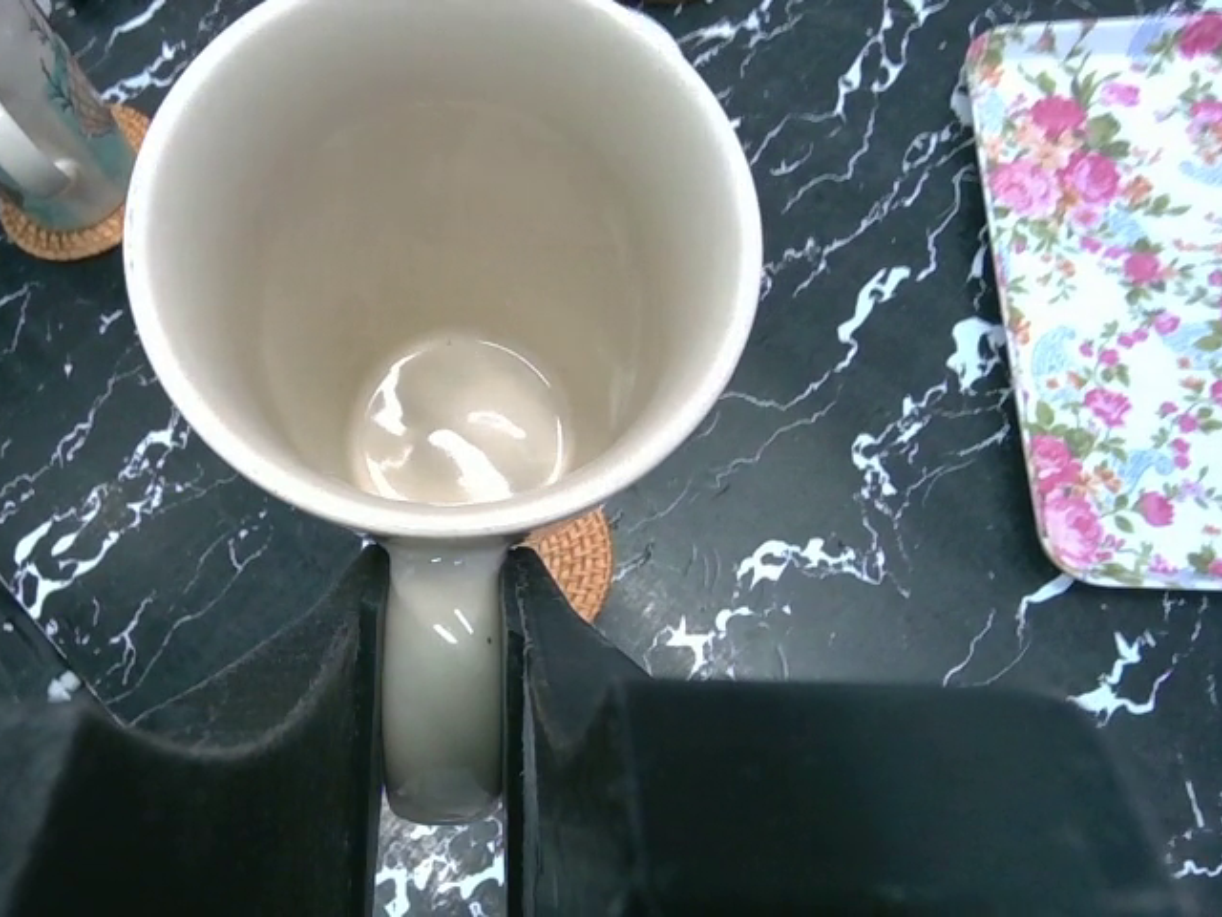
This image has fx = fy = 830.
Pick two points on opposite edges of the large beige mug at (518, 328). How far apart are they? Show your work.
True size ≈ 8.1 cm
Endpoints: (247, 476), (755, 200)
Size in the image = √((755 − 247)² + (476 − 200)²) = 578 px
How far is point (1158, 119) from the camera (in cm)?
41.9
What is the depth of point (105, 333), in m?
0.457
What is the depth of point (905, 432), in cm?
38.9
